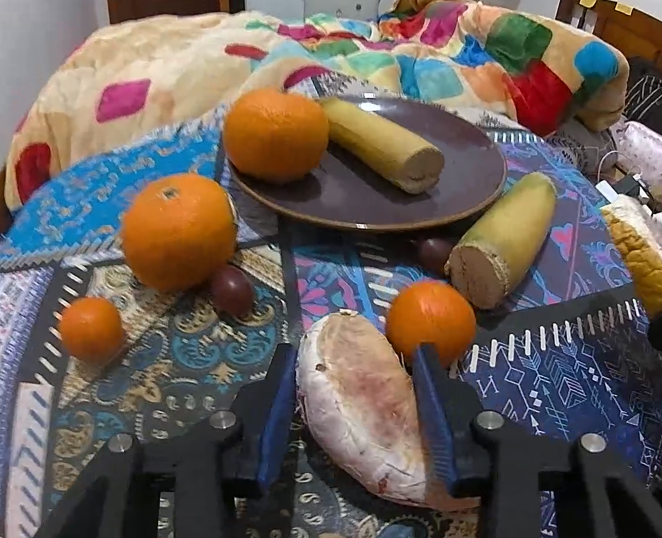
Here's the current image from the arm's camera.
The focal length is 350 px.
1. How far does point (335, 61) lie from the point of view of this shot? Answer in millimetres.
522 mm.
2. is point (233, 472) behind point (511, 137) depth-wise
Nope.
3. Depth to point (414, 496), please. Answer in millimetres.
86 mm.
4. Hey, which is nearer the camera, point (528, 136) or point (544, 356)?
Point (544, 356).
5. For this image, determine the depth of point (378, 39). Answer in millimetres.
828 mm.
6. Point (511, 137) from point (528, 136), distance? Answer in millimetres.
25 mm.
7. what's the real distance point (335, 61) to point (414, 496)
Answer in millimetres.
601 mm.
